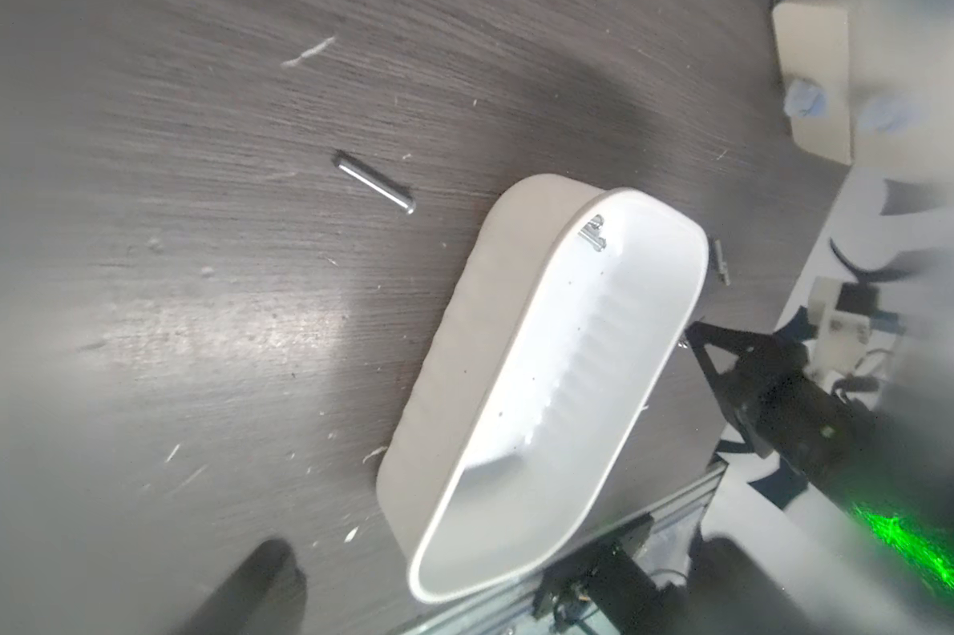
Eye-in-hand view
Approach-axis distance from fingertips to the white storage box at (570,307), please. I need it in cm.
25.8 cm ahead.

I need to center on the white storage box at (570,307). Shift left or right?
The white storage box at (570,307)? right.

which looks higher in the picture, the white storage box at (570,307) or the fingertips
The white storage box at (570,307) is higher in the picture.

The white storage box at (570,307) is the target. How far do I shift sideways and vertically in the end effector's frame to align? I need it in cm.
It's 6.3 cm to the right and 9.4 cm down in the gripper's frame.

